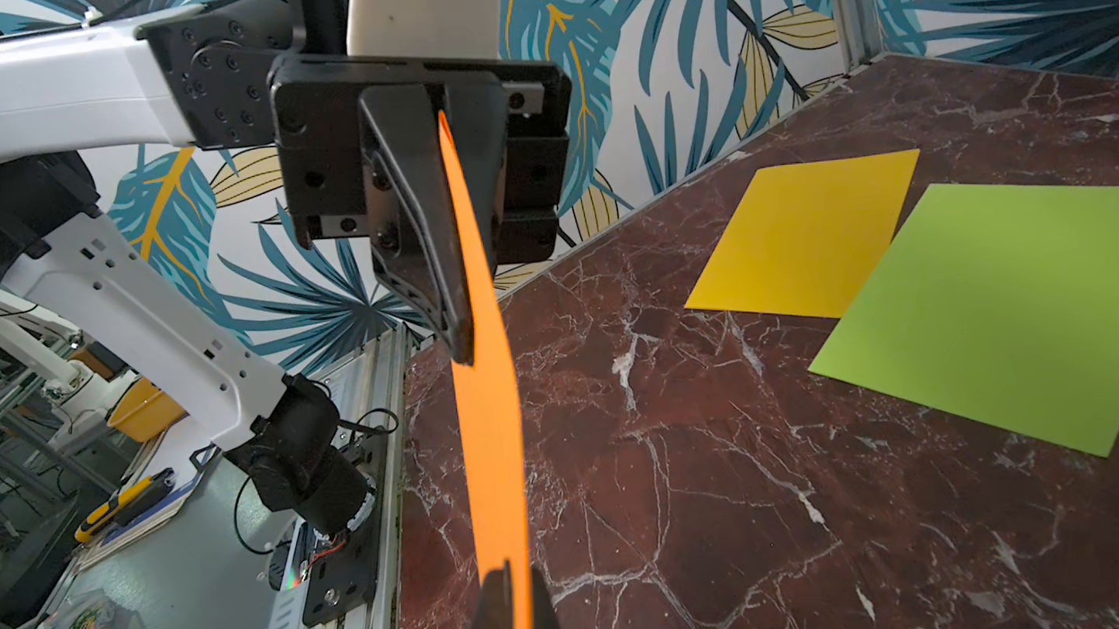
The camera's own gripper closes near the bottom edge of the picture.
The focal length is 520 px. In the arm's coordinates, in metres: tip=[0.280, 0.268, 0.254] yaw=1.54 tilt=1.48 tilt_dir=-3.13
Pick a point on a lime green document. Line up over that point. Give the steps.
Lime green document: at (1017, 307)
Going straight down, the gripper lands: below the image
Error right in the image ~ 0.252 m
Error up in the image ~ 0.231 m
Image right, in the arm's axes = (cos(yaw), sin(yaw)) = (cos(1.54), sin(1.54)) = (0.031, 1.000)
Image up, in the arm's axes = (-sin(yaw), cos(yaw)) = (-1.000, 0.031)
Move = error right * image right + error up * image up = 0.252 * (0.031, 1.000) + 0.231 * (-1.000, 0.031) = (-0.223, 0.259) m
Goal = tip + move = (0.280, 0.268) + (-0.223, 0.259) = (0.057, 0.527) m
Length of the move = sqrt((-0.223)**2 + 0.259**2) = 0.342 m
Lined up to begin with (within 0.02 m)? 0.342 >= 0.02, so no
